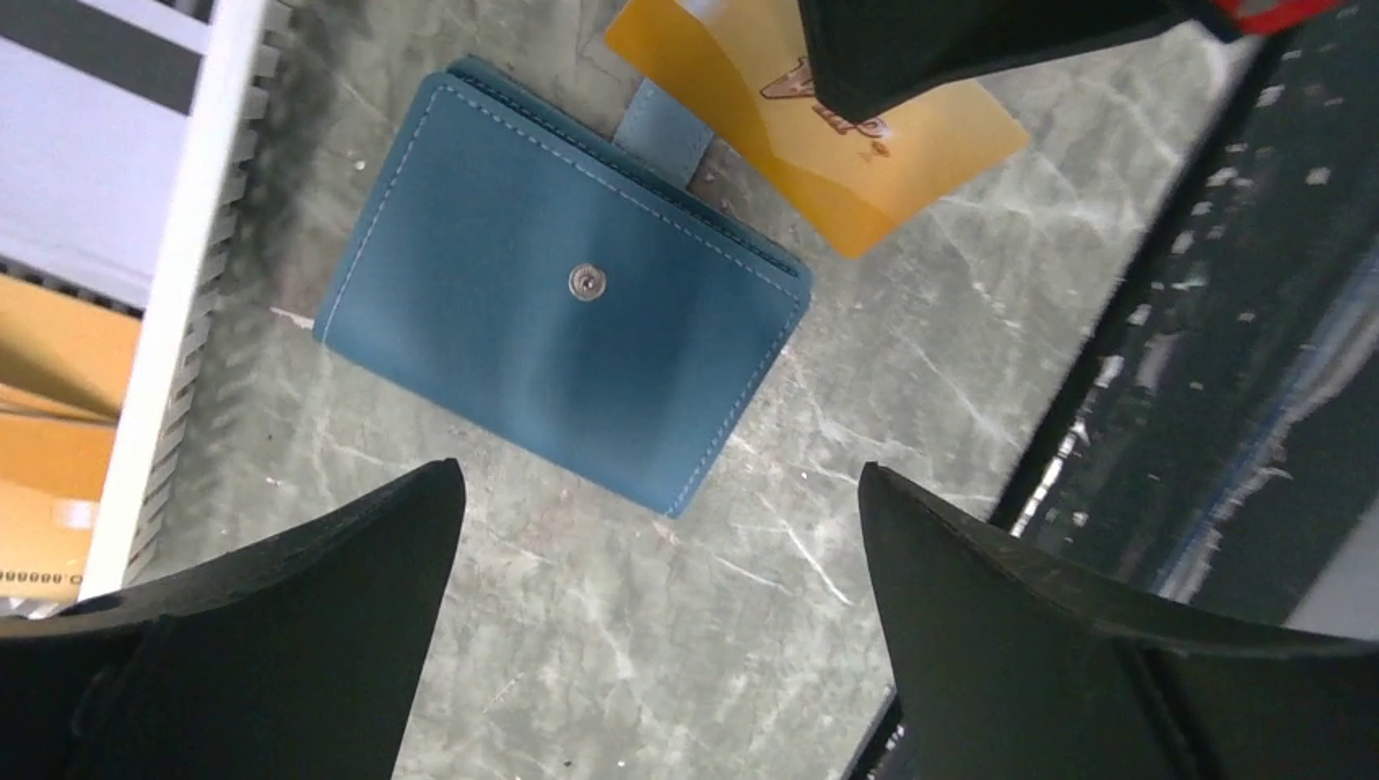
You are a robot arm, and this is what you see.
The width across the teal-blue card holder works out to 10 cm.
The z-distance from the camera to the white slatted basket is 14 cm.
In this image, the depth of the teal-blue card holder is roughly 17 cm.
